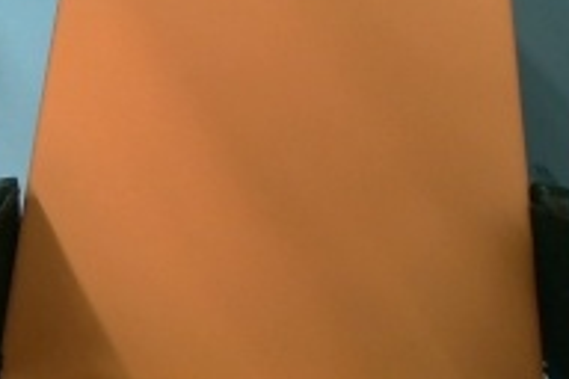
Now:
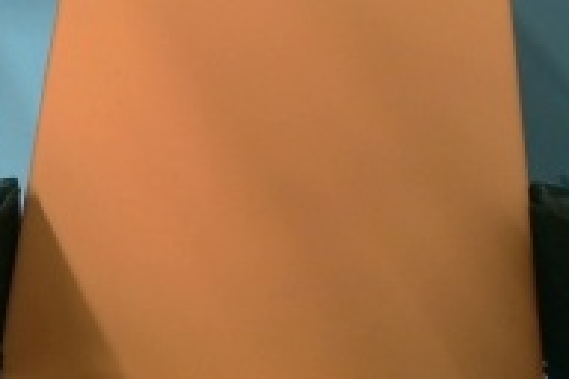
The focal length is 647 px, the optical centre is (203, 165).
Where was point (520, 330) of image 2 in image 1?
moved
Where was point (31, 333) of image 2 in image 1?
moved
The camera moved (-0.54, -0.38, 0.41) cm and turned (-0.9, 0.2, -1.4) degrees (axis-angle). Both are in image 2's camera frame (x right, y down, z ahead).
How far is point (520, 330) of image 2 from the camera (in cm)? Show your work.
Same point in image 1: it moved, so can't triangulate
Depth ≈ 7.8 cm
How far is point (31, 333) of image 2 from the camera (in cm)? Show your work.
Same point in image 1: it moved, so can't triangulate
Depth ≈ 8.0 cm
